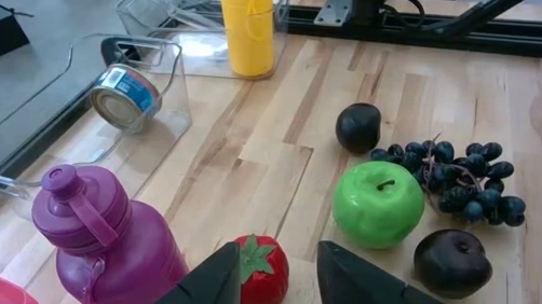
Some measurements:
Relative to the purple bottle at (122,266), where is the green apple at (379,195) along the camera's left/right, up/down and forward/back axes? right: 18.4 cm, then up: 4.0 cm, then forward: 10.2 cm
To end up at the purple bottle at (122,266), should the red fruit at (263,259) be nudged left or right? left
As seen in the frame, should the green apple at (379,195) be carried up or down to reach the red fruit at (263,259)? down
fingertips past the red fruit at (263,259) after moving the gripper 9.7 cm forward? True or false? false
